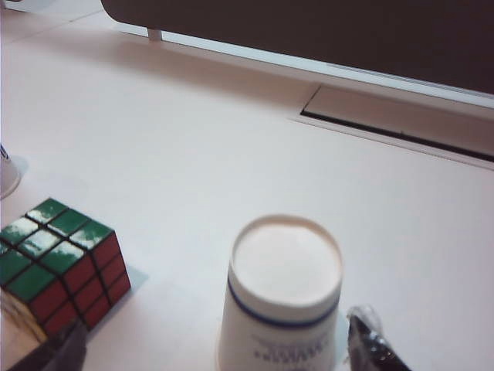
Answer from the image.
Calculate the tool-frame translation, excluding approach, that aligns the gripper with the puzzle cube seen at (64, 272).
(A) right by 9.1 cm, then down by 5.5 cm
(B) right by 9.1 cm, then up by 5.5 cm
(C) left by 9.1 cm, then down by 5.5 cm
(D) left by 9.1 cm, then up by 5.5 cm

C

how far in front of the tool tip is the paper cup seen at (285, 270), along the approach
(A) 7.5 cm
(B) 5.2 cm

B

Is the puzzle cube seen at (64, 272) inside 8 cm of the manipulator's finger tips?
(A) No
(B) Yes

A

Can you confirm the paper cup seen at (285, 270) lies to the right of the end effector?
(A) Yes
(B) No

A

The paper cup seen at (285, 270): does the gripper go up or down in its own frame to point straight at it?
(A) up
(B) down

B

